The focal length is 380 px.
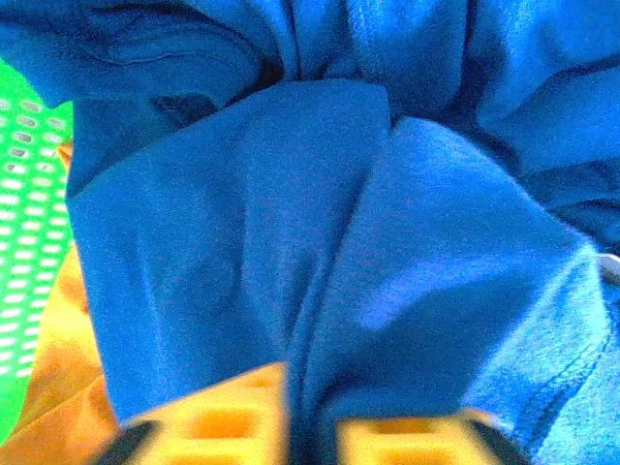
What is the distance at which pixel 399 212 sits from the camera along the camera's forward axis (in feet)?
0.31

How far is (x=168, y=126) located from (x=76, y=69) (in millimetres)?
37

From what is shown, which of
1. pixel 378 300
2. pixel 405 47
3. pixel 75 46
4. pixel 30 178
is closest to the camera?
pixel 378 300

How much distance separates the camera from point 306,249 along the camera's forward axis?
0.11 m

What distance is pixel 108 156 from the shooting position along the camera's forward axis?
0.16m

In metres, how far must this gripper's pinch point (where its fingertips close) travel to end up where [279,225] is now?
0.04

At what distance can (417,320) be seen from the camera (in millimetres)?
86

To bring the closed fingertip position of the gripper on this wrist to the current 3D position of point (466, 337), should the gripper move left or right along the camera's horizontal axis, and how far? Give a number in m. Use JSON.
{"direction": "right", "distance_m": 0.034}

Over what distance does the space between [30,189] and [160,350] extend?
0.336 ft

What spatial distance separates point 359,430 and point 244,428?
23mm

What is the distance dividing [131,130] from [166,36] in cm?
4.1

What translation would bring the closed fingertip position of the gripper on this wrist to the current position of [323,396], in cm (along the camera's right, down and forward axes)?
(0.2, -0.2, -1.4)

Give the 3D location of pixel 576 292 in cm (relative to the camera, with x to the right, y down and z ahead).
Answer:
(6.7, 1.4, 9.5)

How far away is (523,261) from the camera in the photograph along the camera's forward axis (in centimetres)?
8.7

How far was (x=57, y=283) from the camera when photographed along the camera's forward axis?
0.606 ft

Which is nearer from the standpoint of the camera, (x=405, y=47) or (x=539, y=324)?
(x=539, y=324)

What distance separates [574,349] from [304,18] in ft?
0.41

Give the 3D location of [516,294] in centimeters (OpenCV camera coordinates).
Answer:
(4.7, 1.3, 8.6)

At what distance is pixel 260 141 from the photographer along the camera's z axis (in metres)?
0.12

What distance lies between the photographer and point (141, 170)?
14.4cm

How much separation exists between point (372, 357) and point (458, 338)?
20 mm

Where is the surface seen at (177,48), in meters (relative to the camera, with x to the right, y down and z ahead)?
(-0.049, -0.069, 0.140)

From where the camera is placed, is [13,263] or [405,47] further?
[13,263]

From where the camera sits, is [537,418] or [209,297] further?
[209,297]

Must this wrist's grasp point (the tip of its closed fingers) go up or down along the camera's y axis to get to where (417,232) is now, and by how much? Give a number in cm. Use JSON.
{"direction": "up", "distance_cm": 3.6}

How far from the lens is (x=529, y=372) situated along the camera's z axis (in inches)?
3.82

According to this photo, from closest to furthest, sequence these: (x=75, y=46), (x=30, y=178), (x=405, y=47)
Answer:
(x=405, y=47) < (x=75, y=46) < (x=30, y=178)
